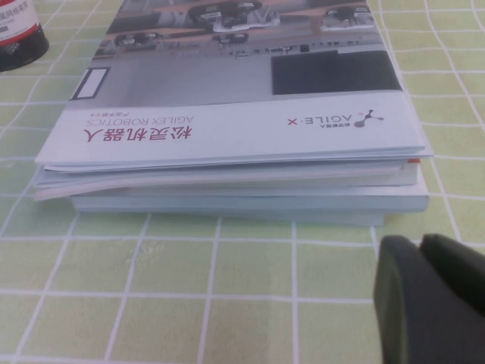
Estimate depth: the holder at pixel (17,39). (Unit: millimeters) 454 mm
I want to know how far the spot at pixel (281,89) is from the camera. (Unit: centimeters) 29.0 cm
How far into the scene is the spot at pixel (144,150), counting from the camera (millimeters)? 260 mm
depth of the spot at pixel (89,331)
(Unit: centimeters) 24.6 cm
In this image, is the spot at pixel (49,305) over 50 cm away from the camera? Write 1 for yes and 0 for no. 0
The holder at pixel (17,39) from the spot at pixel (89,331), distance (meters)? 0.335 m
